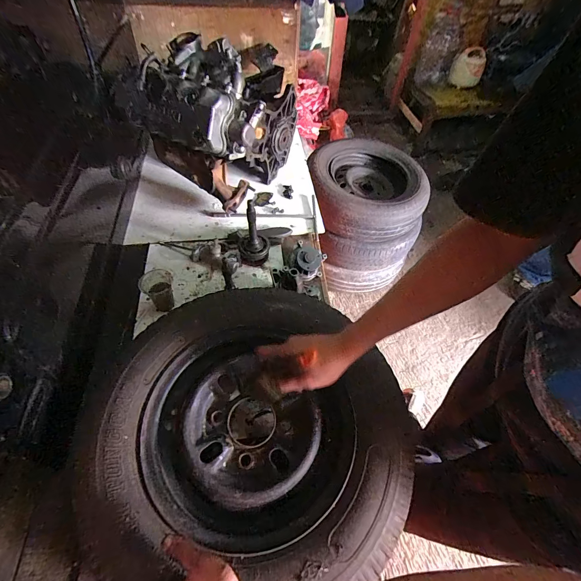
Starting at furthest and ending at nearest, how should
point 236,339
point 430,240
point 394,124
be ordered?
point 394,124 > point 430,240 > point 236,339

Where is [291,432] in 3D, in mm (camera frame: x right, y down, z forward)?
(2, 229, 510)

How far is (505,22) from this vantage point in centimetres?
201.1

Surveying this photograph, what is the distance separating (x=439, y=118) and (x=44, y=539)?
2.680 m

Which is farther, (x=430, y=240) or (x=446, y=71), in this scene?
(x=446, y=71)

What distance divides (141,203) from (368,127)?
192.3cm

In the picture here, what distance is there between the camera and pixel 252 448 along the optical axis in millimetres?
499

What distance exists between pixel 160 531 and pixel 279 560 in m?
0.158

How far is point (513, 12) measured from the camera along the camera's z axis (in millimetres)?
1981

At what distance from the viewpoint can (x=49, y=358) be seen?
52.9 centimetres

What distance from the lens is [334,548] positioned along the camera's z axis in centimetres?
41.4

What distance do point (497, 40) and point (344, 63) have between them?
0.996 metres

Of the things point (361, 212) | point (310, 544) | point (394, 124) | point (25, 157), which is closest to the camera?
point (310, 544)

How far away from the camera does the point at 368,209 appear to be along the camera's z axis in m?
1.180

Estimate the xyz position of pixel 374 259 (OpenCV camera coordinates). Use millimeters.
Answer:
(361, -132, 1361)

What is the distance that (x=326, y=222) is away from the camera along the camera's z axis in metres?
1.265

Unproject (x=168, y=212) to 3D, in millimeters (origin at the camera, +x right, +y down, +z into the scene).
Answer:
(-361, -232, 938)

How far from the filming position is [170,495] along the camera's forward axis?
0.450 m

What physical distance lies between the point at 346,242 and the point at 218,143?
72.5cm

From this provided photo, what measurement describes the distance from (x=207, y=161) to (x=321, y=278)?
1.391ft

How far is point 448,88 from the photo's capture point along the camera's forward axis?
2111mm

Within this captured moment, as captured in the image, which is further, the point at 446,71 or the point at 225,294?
the point at 446,71
